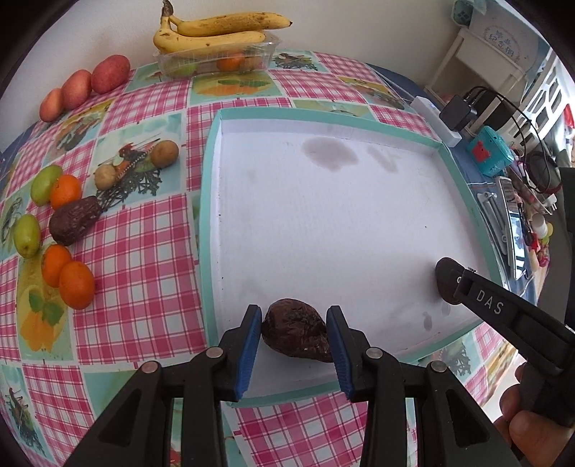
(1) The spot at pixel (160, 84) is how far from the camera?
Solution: around 212 mm
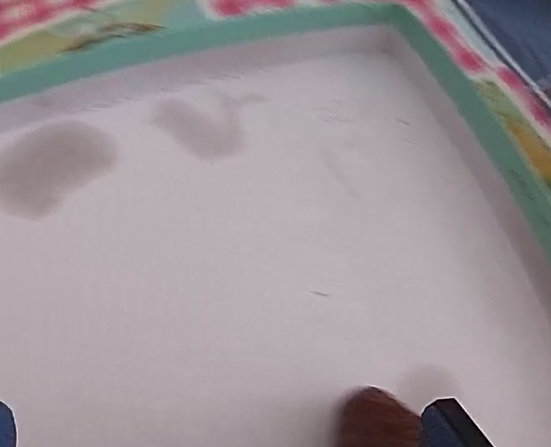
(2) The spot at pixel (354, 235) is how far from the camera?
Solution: around 188 mm
